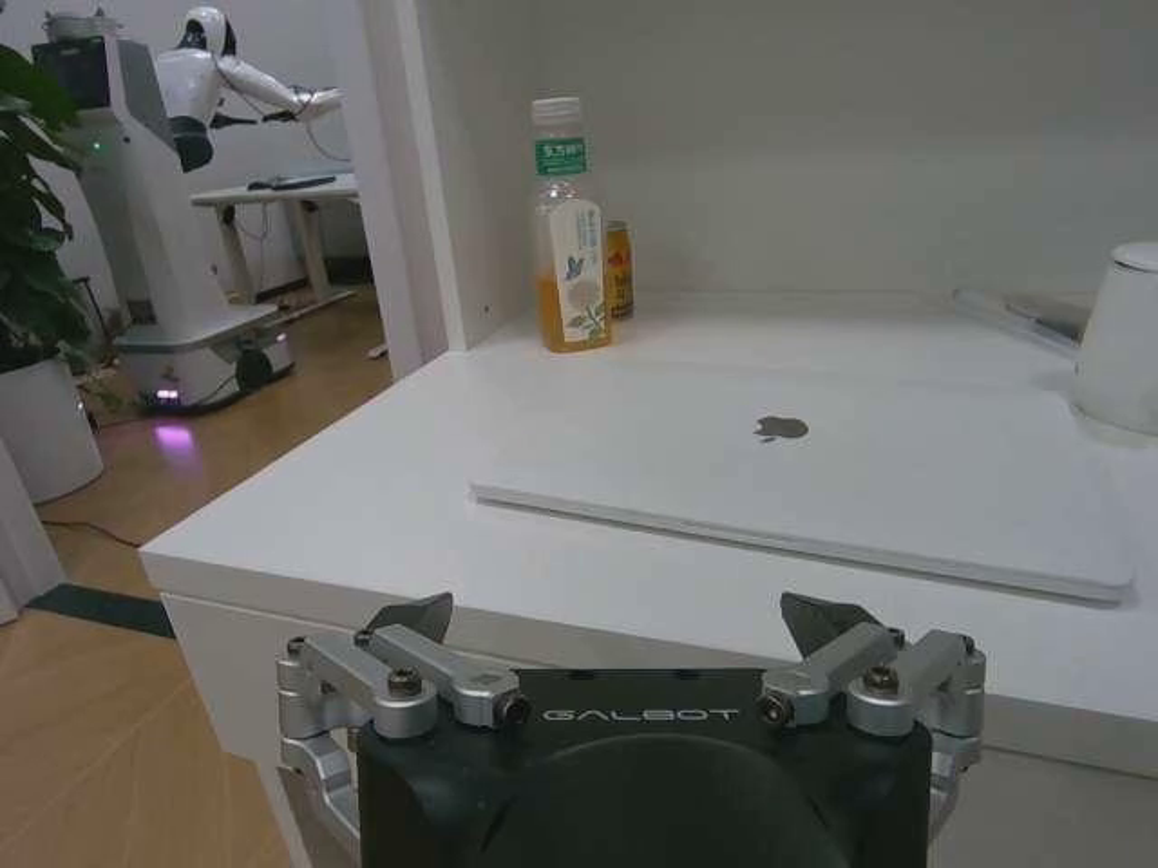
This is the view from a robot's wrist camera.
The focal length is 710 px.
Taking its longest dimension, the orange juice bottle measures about twenty centimetres.
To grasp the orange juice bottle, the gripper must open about six centimetres.
